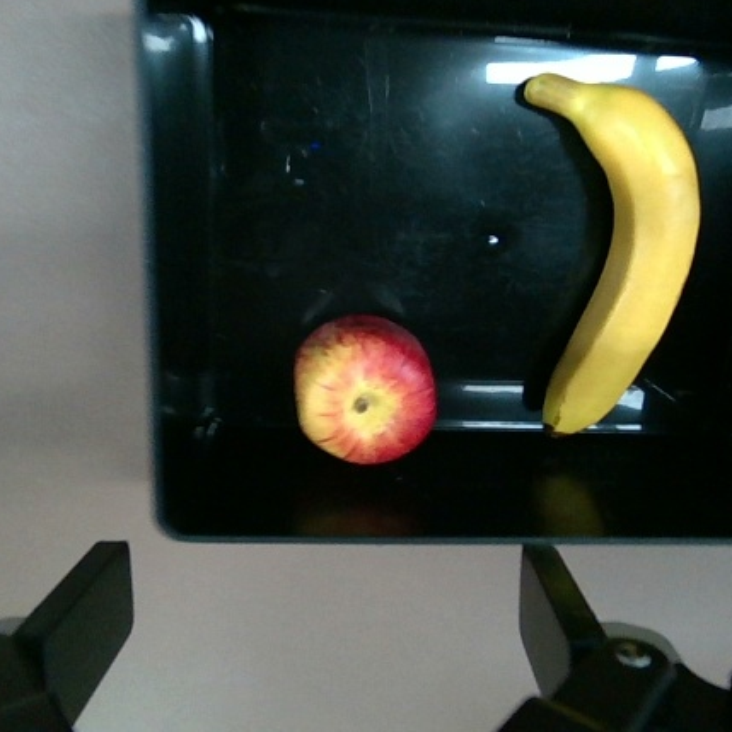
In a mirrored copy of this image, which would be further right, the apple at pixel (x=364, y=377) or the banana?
the apple
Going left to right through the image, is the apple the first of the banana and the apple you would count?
yes
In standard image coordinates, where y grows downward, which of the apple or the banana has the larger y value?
the apple
